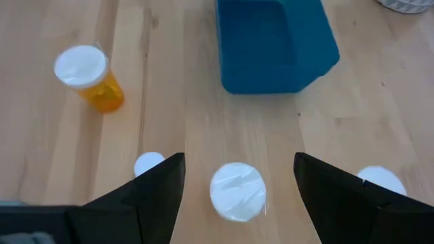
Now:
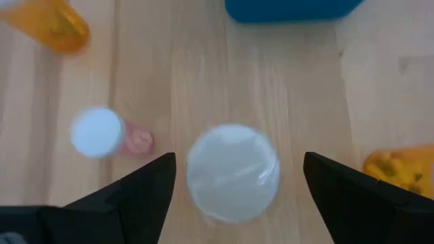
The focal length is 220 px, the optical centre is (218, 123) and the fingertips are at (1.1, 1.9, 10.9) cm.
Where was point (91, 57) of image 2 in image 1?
[125, 115]
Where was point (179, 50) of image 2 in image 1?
[190, 111]
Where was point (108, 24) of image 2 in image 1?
[138, 91]
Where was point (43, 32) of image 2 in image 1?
[92, 96]
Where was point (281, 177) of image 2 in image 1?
[265, 199]
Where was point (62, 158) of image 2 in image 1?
[100, 190]
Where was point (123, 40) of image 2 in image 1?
[150, 103]
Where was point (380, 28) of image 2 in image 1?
[323, 99]
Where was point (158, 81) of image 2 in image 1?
[176, 132]
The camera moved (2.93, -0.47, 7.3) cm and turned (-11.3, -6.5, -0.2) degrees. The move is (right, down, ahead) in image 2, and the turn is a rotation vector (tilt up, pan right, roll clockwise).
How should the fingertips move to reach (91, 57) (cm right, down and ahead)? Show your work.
Match in image 1: (125, 115)
Lens distortion: small
With the camera's turn undone = (125, 115) rotated by (11.3, 6.5, 0.2) degrees = (151, 72)
Shift in x = 151 - 91 = 60 px
Pixels from centre = 151 - 218 = -67 px
Depth = (focal length · move right - pixels from centre · move ahead) / shift = (220 · 2.93 - (-67) · 7.3) / 60 = (644.6 - (-489.1)) / 60 = 1133.7 / 60 = 18.9 cm
Right of the camera ≈ -11.1 cm
Down from the camera ≈ -5.6 cm
Offset = (right, down, depth) - fingertips = (-11.1, -5.6, 18.9) - (1.1, 1.9, 10.9) = (-12.2, -7.5, 8.0) cm
Would the fingertips close on that exact spot? no
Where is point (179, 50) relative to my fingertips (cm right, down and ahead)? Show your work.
Match in image 1: (190, 111)
Lens distortion: small
With the camera's turn undone = (190, 111) rotated by (11.3, 6.5, 0.2) degrees = (215, 67)
Shift in x = 215 - 179 = 36 px
Pixels from centre = 215 - 218 = -3 px
Depth = (focal length · move right - pixels from centre · move ahead) / shift = (220 · 2.93 - (-3) · 7.3) / 36 = (644.6 - (-21.9)) / 36 = 666.5 / 36 = 18.5 cm
Right of the camera = (x - centre x) · depth / focal length = (179 - 218) · 18.5 / 220 = -3.3 cm
Down from the camera = (y - centre y) · depth / focal length = (50 - 123) · 18.5 / 220 = -6.1 cm
Offset = (right, down, depth) - fingertips = (-3.3, -6.1, 18.5) - (1.1, 1.9, 10.9) = (-4.4, -8.0, 7.6) cm
Would the fingertips close on that exact spot? no
